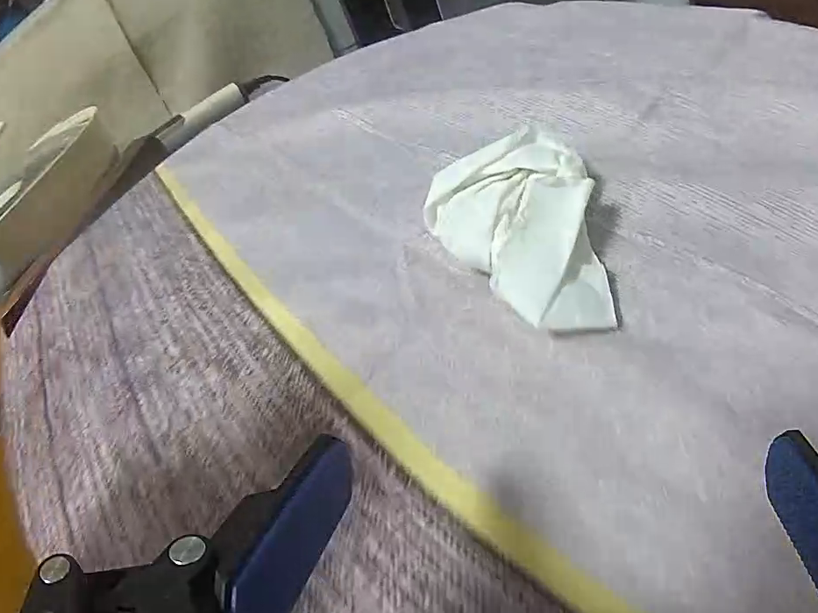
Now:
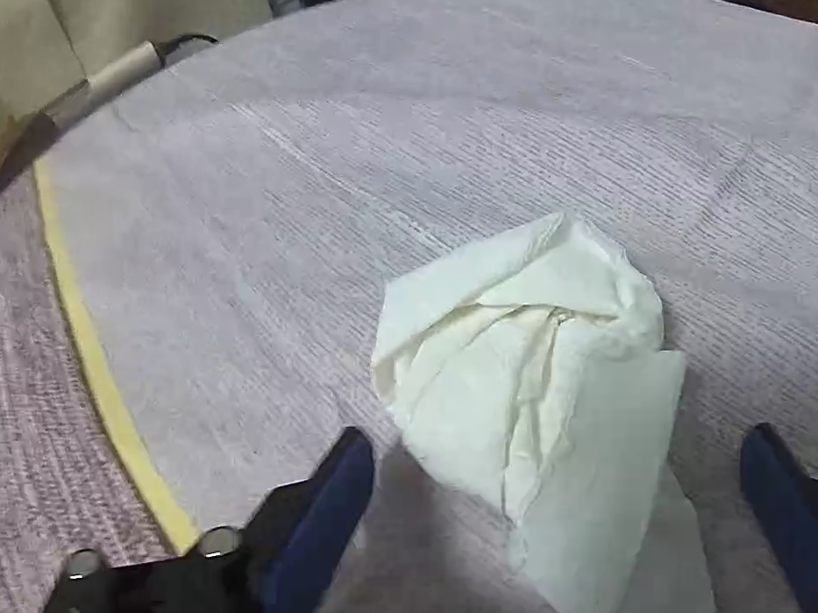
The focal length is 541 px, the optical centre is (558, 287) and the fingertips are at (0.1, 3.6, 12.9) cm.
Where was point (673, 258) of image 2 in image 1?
[605, 154]
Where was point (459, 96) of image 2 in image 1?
[479, 87]
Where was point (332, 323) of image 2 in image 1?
[402, 210]
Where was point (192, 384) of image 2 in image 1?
[307, 257]
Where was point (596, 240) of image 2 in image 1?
[550, 140]
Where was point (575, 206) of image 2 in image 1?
[544, 130]
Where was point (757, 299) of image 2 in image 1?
[658, 169]
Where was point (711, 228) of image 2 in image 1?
[633, 137]
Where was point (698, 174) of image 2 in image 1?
[628, 109]
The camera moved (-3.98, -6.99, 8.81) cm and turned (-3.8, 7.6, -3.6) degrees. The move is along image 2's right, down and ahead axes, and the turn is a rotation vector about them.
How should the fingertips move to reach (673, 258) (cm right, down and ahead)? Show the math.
Match in image 1: (605, 154)
Lens distortion: small
Corrected for the turn = (605, 154) rotated by (3.8, -7.6, 3.6) degrees = (543, 117)
Parallax in y = 117 - 258 = -141 px
Pixels from centre = 117 - 287 = -170 px
Depth = (focal length × move down - pixels from centre × move ahead) / parallax = (541 × (-6.99) - (-170) × 8.81) / (-141) = (-3781.59 - (-1497.7)) / (-141) = -2283.89 / (-141) = 16.2 cm
Right of the camera = (x - centre x) × depth / focal length = (673 - 558) × 16.2 / 541 = 3.4 cm
Down from the camera = (y - centre y) × depth / focal length = (258 - 287) × 16.2 / 541 = -0.9 cm
From the fingertips = (right, down, depth) - fingertips = (3.4, -0.9, 16.2) - (0.1, 3.6, 12.9) = (3.3, -4.5, 3.3) cm
Between the fingers? no
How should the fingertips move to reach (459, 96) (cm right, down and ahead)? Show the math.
Match in image 1: (479, 87)
Lens distortion: too large to triangulate
Depth by eye ≈ 20.9 cm
Right of the camera ≈ -4.0 cm
Down from the camera ≈ -7.8 cm
From the fingertips = (right, down, depth) - fingertips = (-4.0, -7.8, 20.9) - (0.1, 3.6, 12.9) = (-4.1, -11.4, 8.0) cm
Between the fingers? no
